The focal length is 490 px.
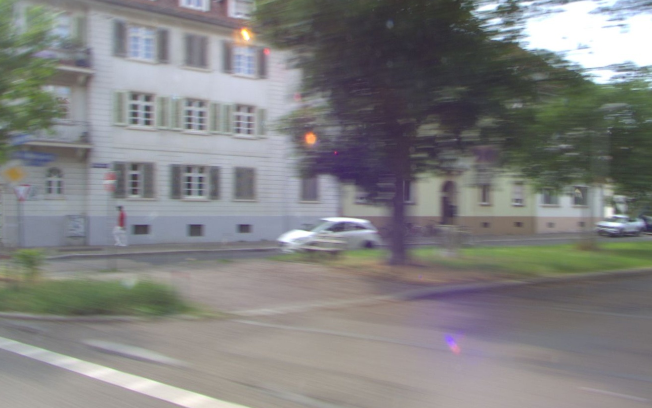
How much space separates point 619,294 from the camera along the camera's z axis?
8889 mm

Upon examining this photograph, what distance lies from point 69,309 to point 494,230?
31.9m

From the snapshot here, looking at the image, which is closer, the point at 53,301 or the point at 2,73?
the point at 53,301

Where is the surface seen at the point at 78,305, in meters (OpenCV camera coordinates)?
(-3.84, 1.52, 7.99)

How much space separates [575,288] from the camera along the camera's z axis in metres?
9.81

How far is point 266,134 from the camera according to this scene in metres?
27.5

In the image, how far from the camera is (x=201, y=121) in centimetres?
3100

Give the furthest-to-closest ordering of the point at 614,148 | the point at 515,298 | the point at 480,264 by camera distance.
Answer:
the point at 614,148 > the point at 480,264 > the point at 515,298

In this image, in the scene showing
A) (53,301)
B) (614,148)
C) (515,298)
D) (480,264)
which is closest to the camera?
(53,301)

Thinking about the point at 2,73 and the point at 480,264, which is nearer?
the point at 2,73

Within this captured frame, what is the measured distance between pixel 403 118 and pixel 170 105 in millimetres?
17844

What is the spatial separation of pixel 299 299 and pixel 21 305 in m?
4.51

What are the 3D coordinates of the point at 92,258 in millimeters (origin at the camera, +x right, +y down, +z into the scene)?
(-8196, 1859, 18010)

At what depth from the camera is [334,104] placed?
11079 millimetres

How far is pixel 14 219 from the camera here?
75.1 ft

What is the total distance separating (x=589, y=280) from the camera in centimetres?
1189

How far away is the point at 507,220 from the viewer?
35.9m

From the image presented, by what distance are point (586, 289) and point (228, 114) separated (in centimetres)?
2094

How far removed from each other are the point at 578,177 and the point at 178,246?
17.5m

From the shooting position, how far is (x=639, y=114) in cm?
1731

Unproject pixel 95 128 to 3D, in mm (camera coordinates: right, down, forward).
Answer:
(-10711, -3380, 23971)

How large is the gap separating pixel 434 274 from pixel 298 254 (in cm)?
632
